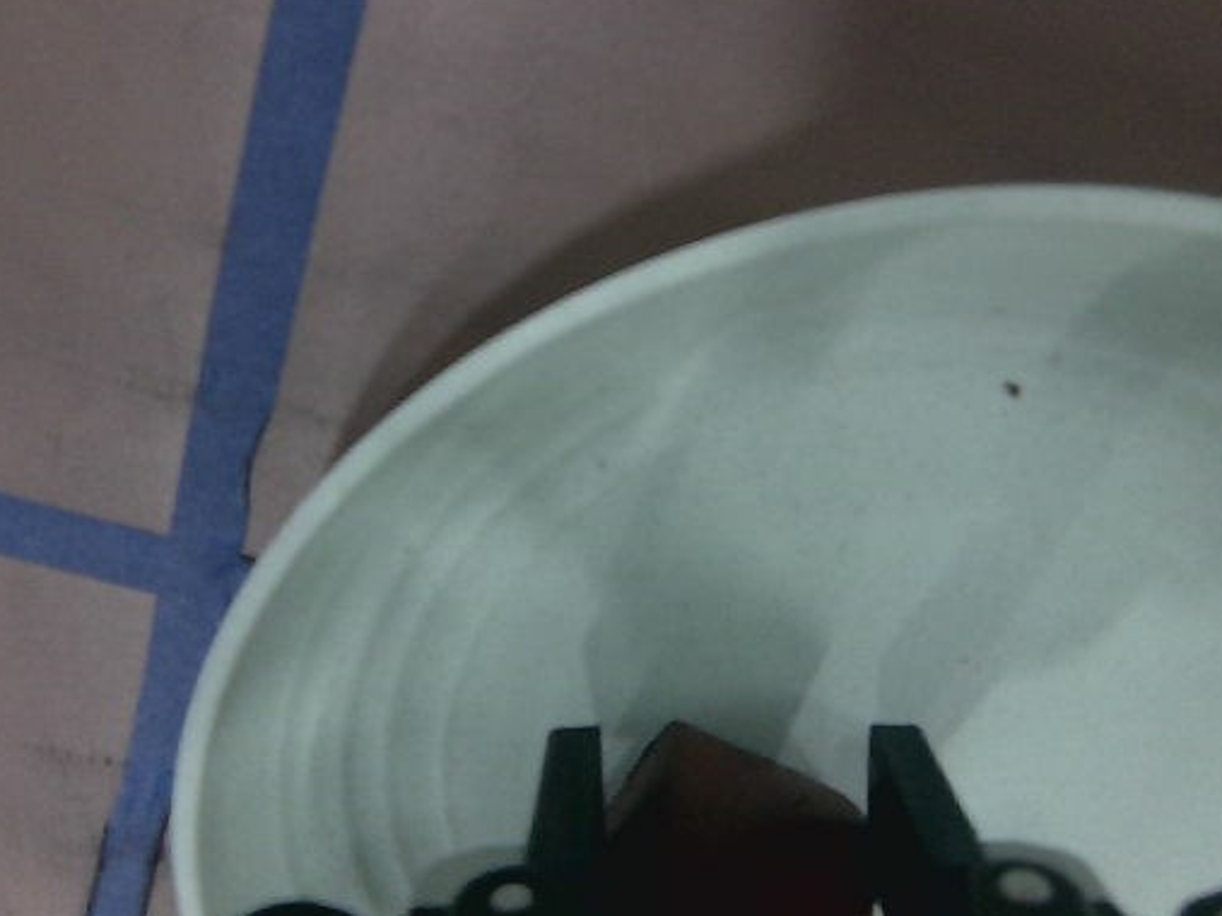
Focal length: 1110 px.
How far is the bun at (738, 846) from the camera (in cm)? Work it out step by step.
Actual size ~ 3.2 cm
Edges: (615, 846), (856, 846)
Size in the image = 856 - 615 = 241 px
Distance = focal length * actual size / size in the image = 1110 * 3.2 / 241 = 14.7 cm
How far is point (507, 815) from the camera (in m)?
0.17
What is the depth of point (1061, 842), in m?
0.17
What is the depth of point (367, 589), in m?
0.14
